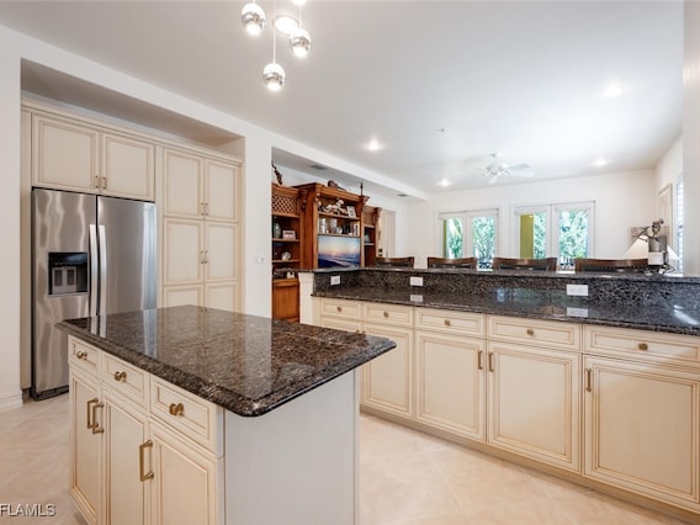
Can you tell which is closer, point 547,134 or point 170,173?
point 170,173

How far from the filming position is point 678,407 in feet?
4.65

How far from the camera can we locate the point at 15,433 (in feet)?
7.48

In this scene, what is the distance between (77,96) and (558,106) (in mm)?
4737

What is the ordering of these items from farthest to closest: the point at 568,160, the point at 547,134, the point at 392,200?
the point at 392,200 → the point at 568,160 → the point at 547,134

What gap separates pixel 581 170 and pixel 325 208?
188 inches

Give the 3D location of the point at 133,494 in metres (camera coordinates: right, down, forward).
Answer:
(-0.69, 0.74, 1.11)

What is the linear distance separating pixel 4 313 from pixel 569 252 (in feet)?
26.8

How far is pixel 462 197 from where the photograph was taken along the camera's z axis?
7.91 meters

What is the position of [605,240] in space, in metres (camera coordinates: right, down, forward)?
(4.98, -0.42, 6.28)

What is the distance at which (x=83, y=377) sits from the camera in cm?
142

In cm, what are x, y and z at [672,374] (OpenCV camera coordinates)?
(143, 50, 142)

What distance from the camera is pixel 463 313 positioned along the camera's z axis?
201 centimetres

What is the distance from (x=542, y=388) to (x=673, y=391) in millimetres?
531

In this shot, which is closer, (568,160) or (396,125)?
(396,125)

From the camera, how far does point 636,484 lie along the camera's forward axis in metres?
1.52

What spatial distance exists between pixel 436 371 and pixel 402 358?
10.2 inches

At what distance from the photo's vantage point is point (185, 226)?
144 inches

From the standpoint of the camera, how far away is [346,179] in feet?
21.0

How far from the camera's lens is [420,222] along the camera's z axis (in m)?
8.61

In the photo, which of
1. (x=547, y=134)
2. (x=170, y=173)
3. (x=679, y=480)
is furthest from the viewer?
(x=547, y=134)

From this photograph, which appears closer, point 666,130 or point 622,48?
point 622,48

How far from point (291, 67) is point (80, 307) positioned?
266cm
